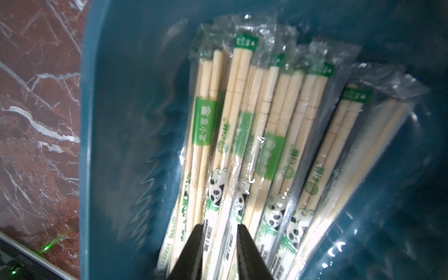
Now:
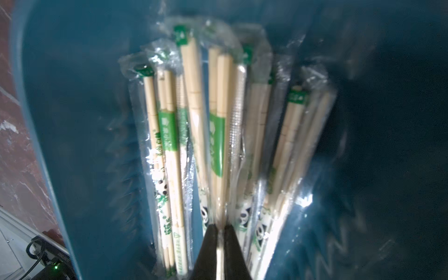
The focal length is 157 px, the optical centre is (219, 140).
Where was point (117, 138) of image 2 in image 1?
[155, 127]
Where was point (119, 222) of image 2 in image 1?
[134, 228]
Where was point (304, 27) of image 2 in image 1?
moved
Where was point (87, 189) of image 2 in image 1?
[116, 187]
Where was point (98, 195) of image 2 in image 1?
[124, 194]
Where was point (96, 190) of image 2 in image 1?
[124, 189]
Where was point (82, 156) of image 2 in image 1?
[121, 145]
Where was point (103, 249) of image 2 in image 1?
[114, 260]
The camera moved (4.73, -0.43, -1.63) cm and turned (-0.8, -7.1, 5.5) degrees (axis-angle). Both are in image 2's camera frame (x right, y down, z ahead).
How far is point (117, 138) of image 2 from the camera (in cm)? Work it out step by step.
Same point in image 1: (155, 127)
Lens distortion: small
With the camera's turn undone = (155, 127) rotated by (0.8, 7.1, -5.5) degrees = (176, 130)
Shift in x = 176 - 117 = 59 px
Pixels from centre = 176 - 219 = -43 px
Depth = (focal length * move right - pixels from centre * move ahead) / shift = (157 * 4.73 - (-43) * (-1.63)) / 59 = (742.61 - 70.09) / 59 = 672.52 / 59 = 11.4 cm
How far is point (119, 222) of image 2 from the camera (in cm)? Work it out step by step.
Same point in image 1: (134, 228)
Lens distortion: small, but non-square pixels can throw off triangulation
Depth by eye ≈ 14.1 cm
